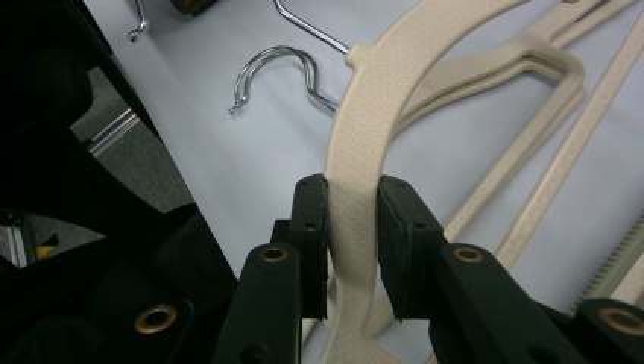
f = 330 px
How far into the scene is the chrome hook seen at (280, 49), counting from the camera, in millimetres? A rough figure will do. Answer: 203 mm.
Looking at this photo, what's the depth of pixel (497, 87), in millimetres? A rough figure will do. Answer: 157 mm.
From the camera's point of view, is pixel (400, 219) or pixel (427, 96) farther away? Answer: Pixel (427, 96).
Compute the norm of the vector from pixel (427, 96) to the chrome hook seen at (280, 49). [millimetres] A rough figure will do. Answer: 98 mm.
Tell me which of pixel (18, 311) and pixel (339, 197) is more distant from the lens. Answer: Pixel (18, 311).
Pixel (339, 197) to pixel (18, 311), how far, in millimetres? A rough figure will do. Answer: 306 mm.
Let me know the depth of pixel (148, 188). [millimetres] A rough figure will do. Answer: 1115 mm.
i need the depth for pixel (138, 214)
[millimetres] A rough figure will do. Answer: 411 mm.
